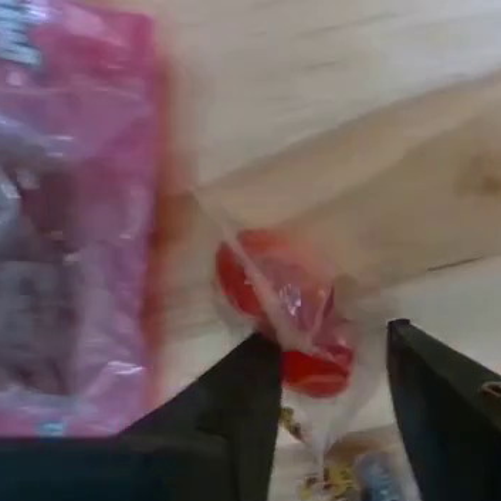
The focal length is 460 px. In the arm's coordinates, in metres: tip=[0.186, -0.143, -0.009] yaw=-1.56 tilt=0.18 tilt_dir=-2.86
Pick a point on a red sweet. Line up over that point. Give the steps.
Red sweet: pixel (280, 314)
Spot straight below the gripper: (336, 340)
Gap right in the image ≈ -0.014 m
Gap up in the image ≈ 0.012 m
Image right, in the arm's axes = (cos(yaw), sin(yaw)) = (cos(-1.56), sin(-1.56)) = (0.011, -1.000)
Image up, in the arm's axes = (-sin(yaw), cos(yaw)) = (1.000, 0.011)
Move = gap right × image right + gap up × image up = -0.014 × (0.011, -1.000) + 0.012 × (1.000, 0.011) = (0.012, 0.014) m
Target = tip + move = (0.186, -0.143) + (0.012, 0.014) = (0.198, -0.129) m
Distance to move = √(0.012² + 0.014²) = 0.018 m
Already lined up (within 0.02 m)? 0.018 < 0.02, so yes
